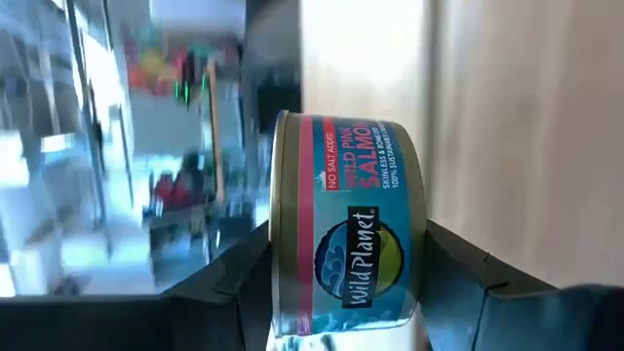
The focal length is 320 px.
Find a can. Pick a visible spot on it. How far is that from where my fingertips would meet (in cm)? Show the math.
Where the fingertips would meet: pixel (343, 233), depth ≈ 11.0 cm
Can: pixel (347, 218), depth ≈ 8.9 cm
Forward = object depth − fingertip depth = 8.9 − 11.0 = -2.1 cm
Right of the fingertips ≈ -0.1 cm
Down from the fingertips ≈ -0.8 cm
Total distance = √(forward² + right² + down²) = √((-2.1)² + (-0.1)² + (-0.8)²) = 2.2 cm
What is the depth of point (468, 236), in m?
0.35
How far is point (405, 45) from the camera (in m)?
0.41
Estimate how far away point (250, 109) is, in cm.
306.8
